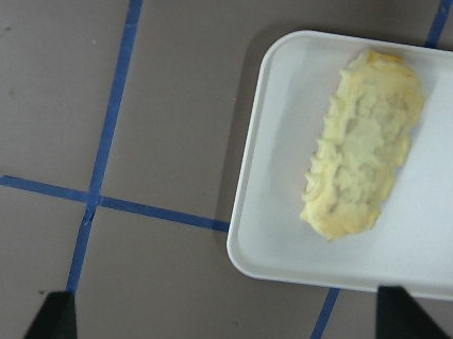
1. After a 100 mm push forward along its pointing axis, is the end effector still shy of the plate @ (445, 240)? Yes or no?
Yes
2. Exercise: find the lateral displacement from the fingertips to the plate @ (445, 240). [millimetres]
221 mm right to line up with the plate @ (445, 240).
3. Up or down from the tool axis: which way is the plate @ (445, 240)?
To aim directly at the plate @ (445, 240), the end effector must shift, in its own frame, down.
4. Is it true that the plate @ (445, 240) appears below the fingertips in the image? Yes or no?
No.
